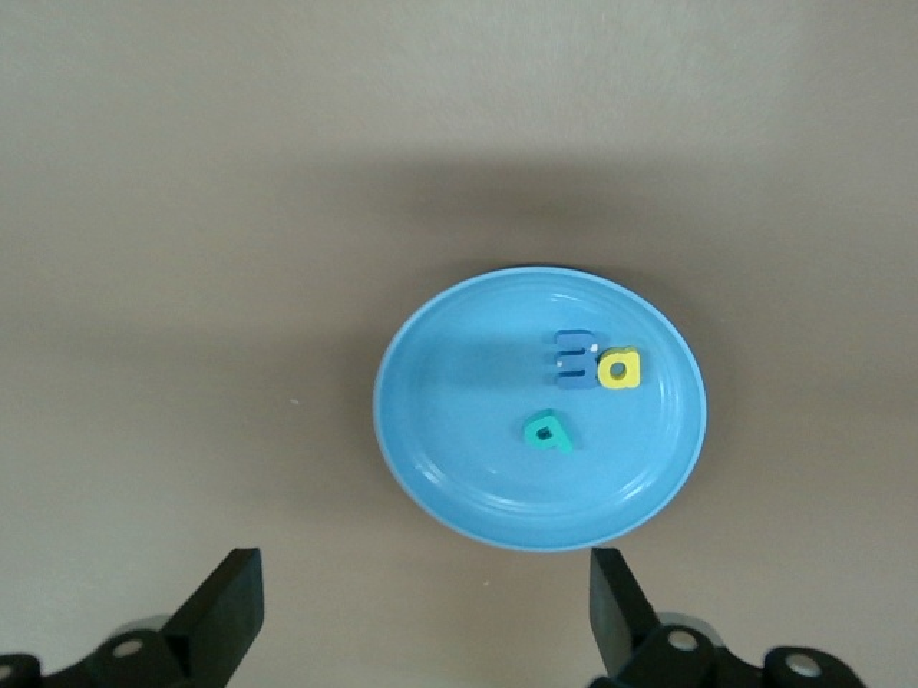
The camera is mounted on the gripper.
[request] Please state the horizontal and vertical adjustment that aligns the gripper's axis with the blue plate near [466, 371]. Tell me briefly.
[reply] 12 mm right and 33 mm up, then it's aligned.
[request] How far ahead along the tool axis is the blue plate from the TCP? Tell me briefly.
[reply] 186 mm.
